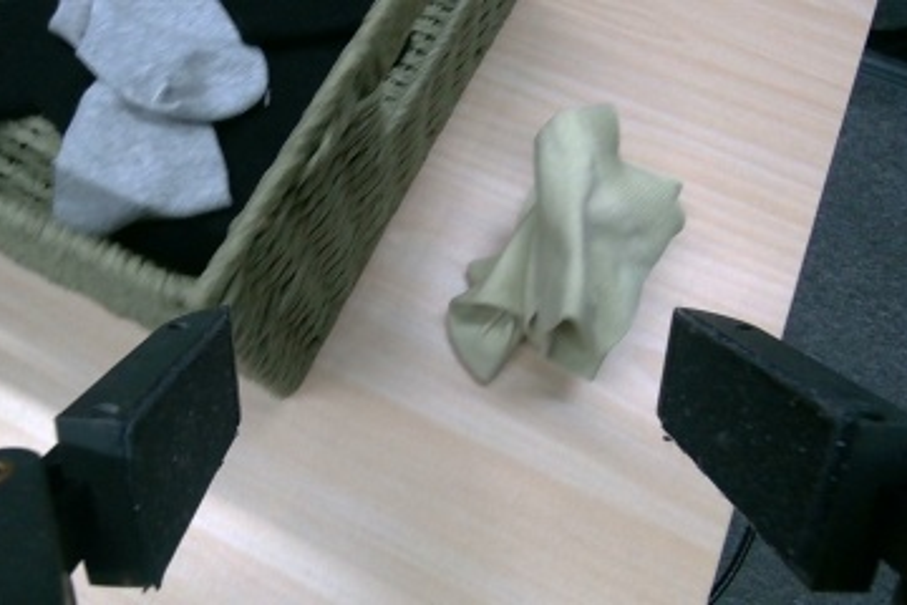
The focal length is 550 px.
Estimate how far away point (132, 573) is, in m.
0.067
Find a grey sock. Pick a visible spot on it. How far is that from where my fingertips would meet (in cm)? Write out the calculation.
Where the fingertips would meet: at (442, 344), depth ≈ 11.2 cm
Grey sock: at (162, 46), depth ≈ 26.0 cm
Ahead = object depth - fingertip depth = 26.0 - 11.2 = 14.8 cm
Right of the fingertips ≈ -12.2 cm
Down from the fingertips ≈ -13.1 cm
Distance = √(ahead² + right² + down²) = √(14.8² + (-12.2)² + (-13.1)²) = 23.2 cm
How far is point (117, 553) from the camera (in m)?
0.066
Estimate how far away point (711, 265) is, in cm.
25.0
